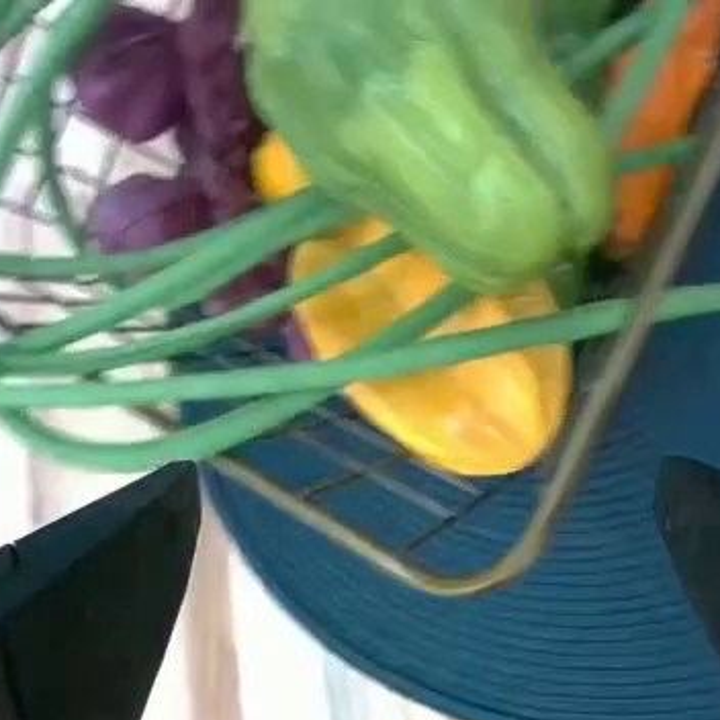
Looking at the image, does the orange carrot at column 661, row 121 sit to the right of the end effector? Yep
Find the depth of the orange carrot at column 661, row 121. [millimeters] 222 millimetres
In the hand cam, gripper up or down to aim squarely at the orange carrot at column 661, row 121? Up
